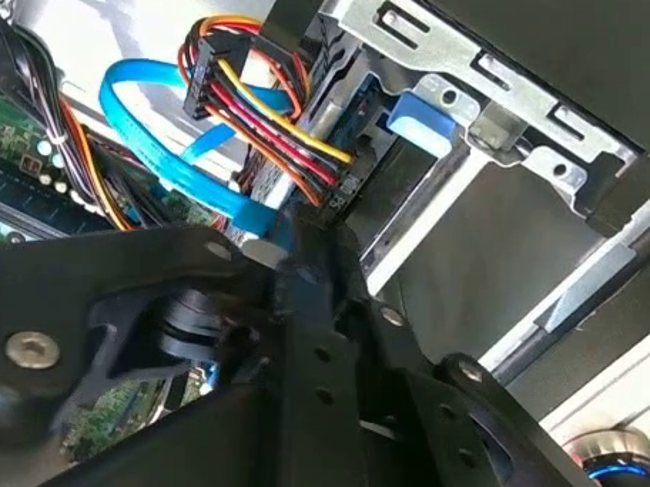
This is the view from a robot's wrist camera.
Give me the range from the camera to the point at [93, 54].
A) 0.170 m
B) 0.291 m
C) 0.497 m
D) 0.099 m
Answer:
B
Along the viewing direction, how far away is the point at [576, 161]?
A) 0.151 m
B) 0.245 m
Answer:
A
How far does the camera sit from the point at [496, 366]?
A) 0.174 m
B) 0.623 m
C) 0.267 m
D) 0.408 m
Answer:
A
